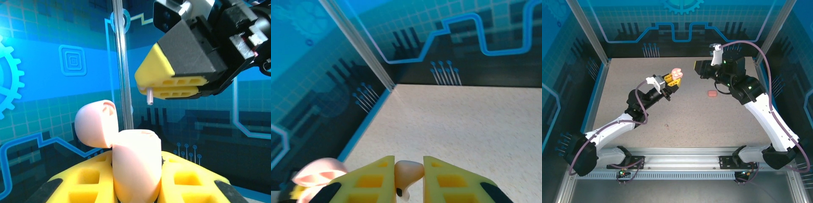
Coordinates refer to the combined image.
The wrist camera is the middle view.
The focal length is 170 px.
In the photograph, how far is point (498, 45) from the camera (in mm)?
506

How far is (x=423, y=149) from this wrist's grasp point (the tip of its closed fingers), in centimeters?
52.3

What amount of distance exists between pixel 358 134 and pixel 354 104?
0.496 ft

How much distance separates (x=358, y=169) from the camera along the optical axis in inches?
2.89

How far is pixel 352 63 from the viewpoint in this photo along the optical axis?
811 millimetres

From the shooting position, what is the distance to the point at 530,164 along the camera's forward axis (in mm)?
421

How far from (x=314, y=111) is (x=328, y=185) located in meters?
0.731

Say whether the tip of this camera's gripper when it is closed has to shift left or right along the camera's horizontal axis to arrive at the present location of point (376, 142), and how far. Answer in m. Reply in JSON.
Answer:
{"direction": "left", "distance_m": 0.135}

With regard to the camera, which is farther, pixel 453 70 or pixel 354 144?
pixel 354 144

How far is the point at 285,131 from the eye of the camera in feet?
2.048

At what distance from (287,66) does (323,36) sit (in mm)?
191

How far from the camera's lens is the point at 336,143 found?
2.578 ft

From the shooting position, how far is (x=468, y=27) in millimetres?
507

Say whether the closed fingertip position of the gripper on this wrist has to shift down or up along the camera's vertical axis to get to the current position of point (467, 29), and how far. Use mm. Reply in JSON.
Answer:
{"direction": "up", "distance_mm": 265}

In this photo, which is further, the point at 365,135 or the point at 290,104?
the point at 365,135

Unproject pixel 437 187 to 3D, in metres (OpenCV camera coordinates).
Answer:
(0.011, 0.031, 0.060)

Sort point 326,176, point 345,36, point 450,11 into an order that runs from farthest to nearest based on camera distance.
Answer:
point 345,36 → point 450,11 → point 326,176

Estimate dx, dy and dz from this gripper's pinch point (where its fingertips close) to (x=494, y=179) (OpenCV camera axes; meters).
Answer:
(0.230, 0.168, 0.343)

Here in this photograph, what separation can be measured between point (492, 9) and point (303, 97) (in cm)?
71.9

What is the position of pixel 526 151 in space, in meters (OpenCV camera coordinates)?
(0.324, 0.130, 0.443)

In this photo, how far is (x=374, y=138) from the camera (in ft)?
2.464

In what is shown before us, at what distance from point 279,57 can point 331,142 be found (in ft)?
1.322

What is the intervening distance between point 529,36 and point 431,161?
52.9 cm

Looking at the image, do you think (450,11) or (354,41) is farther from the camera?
(354,41)

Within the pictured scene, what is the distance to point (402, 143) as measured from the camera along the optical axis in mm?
658

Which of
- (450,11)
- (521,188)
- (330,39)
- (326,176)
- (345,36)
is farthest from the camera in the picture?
(345,36)

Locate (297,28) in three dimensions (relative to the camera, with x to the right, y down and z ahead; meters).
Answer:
(-0.416, -0.283, 0.624)
